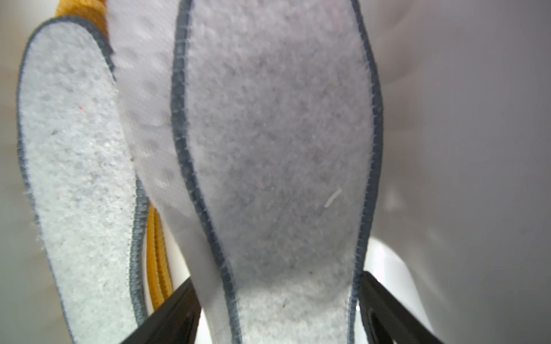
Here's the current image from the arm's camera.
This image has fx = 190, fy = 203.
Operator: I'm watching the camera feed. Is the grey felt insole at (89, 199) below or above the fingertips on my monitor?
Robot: Above
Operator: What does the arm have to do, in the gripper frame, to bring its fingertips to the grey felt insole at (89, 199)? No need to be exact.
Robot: Left by 10 cm, up by 3 cm and forward by 3 cm
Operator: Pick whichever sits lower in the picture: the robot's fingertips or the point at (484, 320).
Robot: The point at (484, 320)
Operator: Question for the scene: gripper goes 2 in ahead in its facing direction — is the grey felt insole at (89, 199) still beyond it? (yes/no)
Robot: No
